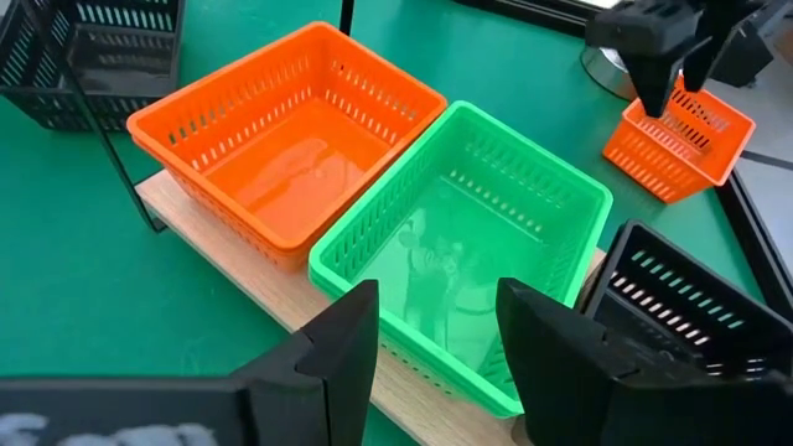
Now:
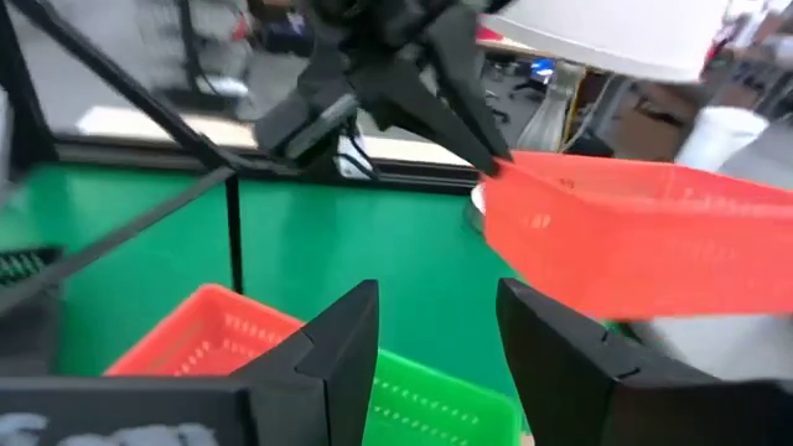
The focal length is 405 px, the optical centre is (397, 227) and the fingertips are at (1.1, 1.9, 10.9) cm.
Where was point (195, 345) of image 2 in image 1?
[295, 85]
